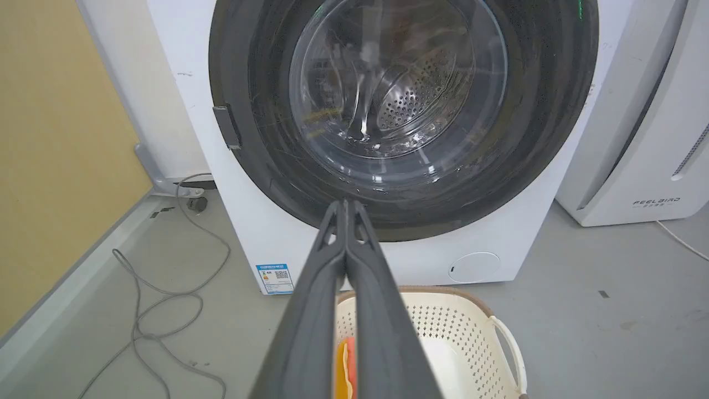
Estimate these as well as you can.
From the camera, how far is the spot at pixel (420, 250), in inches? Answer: Somewhere near 22 in.
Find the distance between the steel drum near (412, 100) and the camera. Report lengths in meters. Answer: It's roughly 0.43 m from the lens.
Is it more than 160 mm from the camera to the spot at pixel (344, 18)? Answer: yep
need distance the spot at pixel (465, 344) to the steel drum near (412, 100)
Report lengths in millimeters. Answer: About 462 mm apart.
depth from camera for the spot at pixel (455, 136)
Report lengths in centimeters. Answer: Maybe 45 cm.
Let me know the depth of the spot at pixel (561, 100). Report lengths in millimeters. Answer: Somewhere near 343 mm.
